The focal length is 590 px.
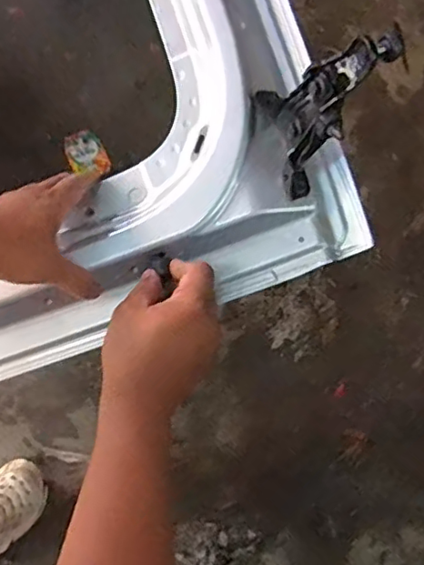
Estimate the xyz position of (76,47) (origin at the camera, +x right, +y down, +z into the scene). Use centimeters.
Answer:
(-35.6, -61.3, 150.1)

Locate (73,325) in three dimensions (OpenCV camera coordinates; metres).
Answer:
(-0.138, 0.042, 0.569)

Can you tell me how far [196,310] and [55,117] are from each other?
1167 mm

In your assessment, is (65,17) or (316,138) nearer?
(316,138)

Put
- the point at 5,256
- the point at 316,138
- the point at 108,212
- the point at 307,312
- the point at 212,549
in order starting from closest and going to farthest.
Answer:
the point at 5,256 → the point at 316,138 → the point at 108,212 → the point at 212,549 → the point at 307,312

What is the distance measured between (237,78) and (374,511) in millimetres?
1146

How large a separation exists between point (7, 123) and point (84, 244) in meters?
1.060

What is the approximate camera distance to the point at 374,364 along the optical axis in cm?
145.8

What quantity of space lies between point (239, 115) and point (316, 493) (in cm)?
106.9

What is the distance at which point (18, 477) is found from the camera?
1.205 metres

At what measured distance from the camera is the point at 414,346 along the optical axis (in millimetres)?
1478

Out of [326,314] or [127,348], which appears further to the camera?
[326,314]

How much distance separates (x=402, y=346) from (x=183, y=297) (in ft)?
3.646

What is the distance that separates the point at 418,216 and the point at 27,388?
105.3 centimetres

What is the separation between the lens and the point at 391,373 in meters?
1.465

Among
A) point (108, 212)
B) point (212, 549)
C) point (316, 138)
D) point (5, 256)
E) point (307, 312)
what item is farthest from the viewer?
point (307, 312)

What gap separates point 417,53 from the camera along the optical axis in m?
1.629

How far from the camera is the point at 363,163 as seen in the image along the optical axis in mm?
1573

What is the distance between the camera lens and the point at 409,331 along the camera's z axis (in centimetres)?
147.8

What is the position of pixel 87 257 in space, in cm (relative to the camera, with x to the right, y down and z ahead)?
(-11.8, -2.3, 54.3)

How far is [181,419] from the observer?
1.370 meters

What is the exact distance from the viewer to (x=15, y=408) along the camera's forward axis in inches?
50.00

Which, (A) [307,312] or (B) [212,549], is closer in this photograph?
(B) [212,549]
